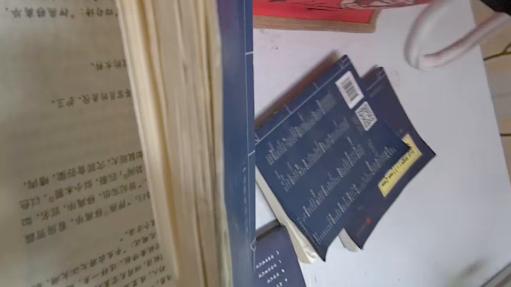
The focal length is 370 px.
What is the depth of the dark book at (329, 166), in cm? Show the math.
Real span ≈ 16.0 cm
Opposite edges: (287, 104), (369, 225)
Span in pixels = √((369 - 287)² + (225 - 104)²) = 146 px
Depth = focal length · real span / span in pixels = 370 · 16.0 / 146 = 40.5 cm
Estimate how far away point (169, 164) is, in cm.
7.9
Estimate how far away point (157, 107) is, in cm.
7.7
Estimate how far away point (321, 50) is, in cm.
43.2
